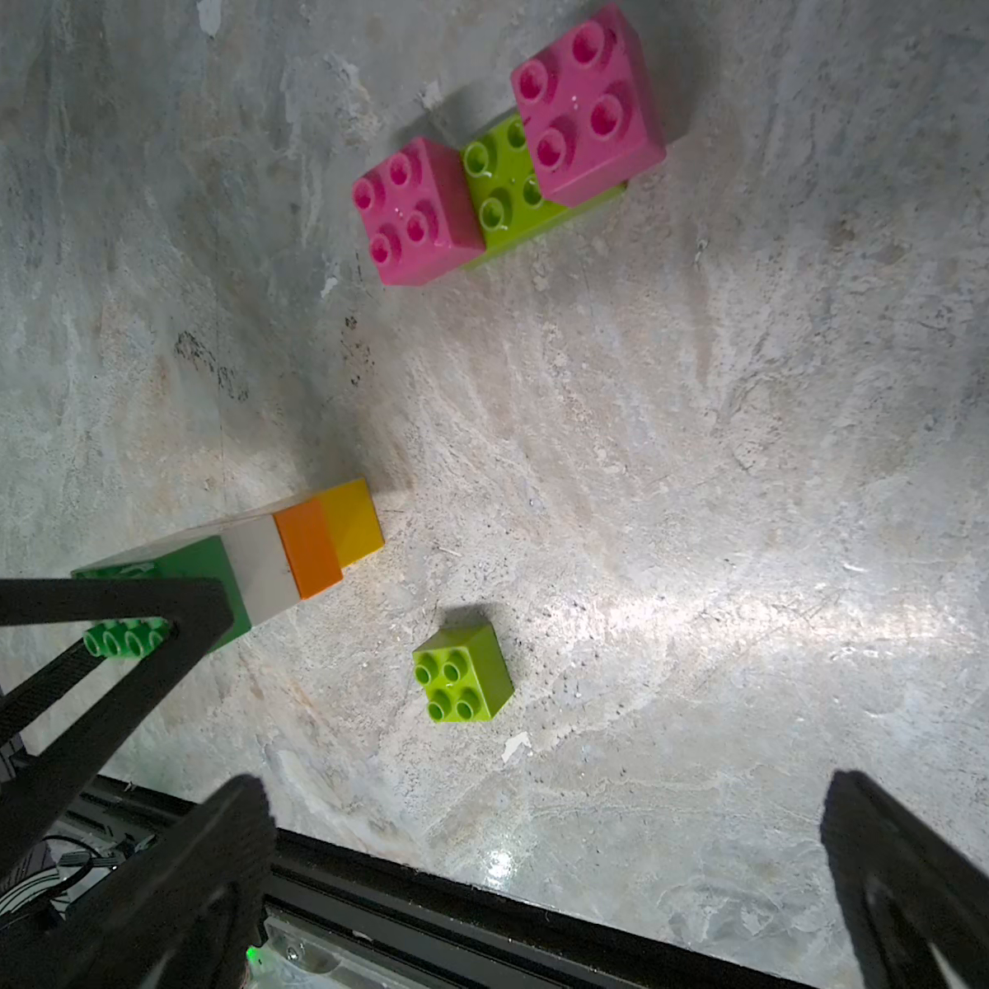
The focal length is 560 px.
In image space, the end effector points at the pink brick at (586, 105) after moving up.
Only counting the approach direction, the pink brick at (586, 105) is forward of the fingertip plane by 107 millimetres.
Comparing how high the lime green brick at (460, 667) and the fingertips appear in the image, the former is higher.
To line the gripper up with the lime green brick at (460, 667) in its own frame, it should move 33 millimetres to the left and 73 millimetres down.
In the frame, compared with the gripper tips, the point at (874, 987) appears lower.
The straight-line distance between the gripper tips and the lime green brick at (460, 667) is 134 millimetres.
